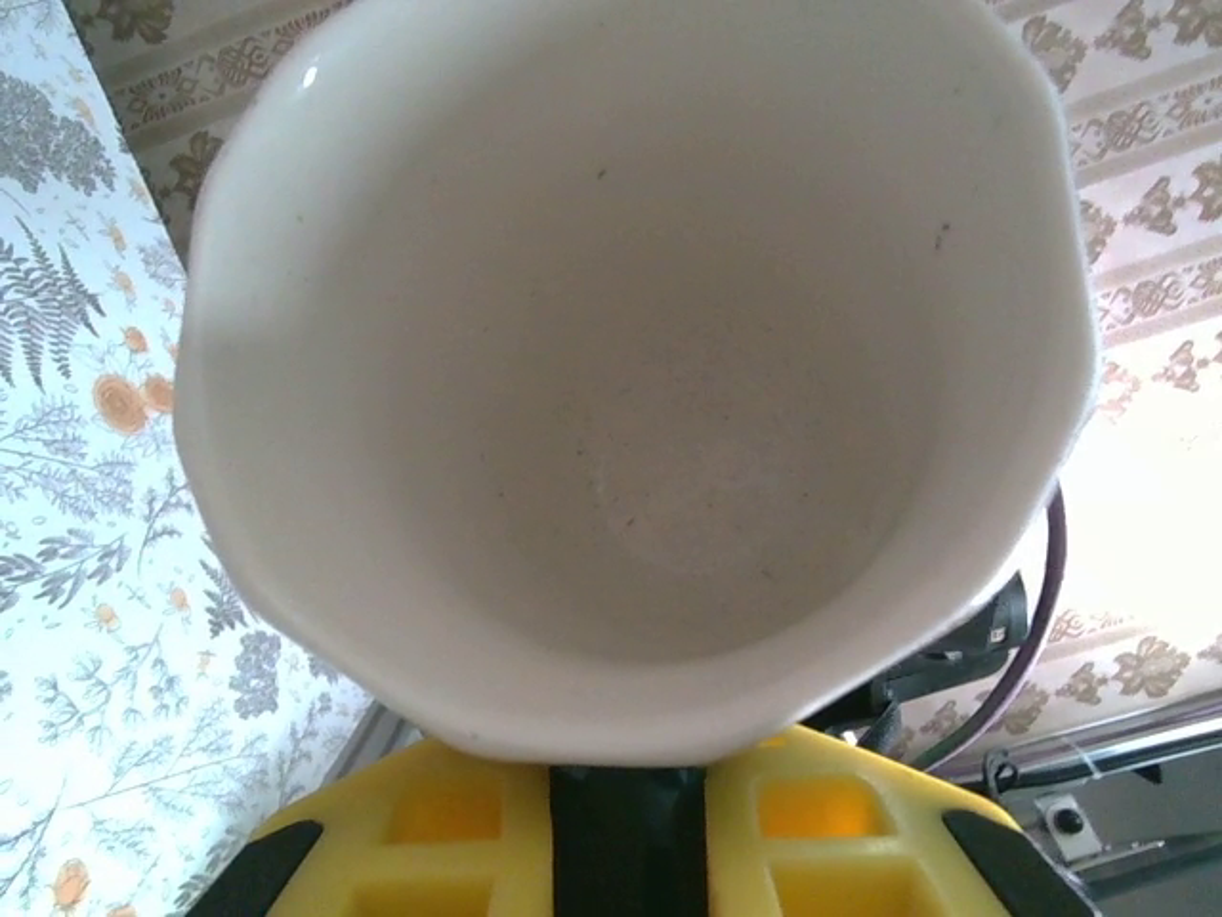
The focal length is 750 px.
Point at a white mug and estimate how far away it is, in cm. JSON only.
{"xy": [638, 363], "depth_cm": 12.6}
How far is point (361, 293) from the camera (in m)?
0.10
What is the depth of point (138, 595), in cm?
43.9
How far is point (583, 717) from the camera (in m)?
0.06
